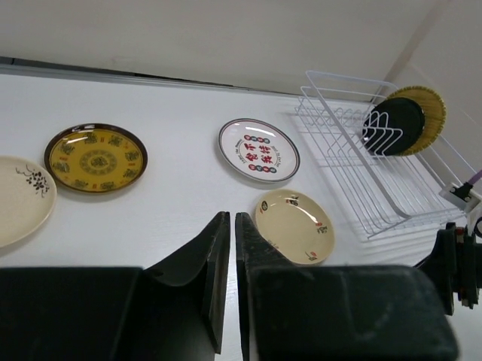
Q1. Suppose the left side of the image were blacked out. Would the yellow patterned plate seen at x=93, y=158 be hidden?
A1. yes

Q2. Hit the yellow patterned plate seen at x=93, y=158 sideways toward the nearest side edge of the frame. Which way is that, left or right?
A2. left

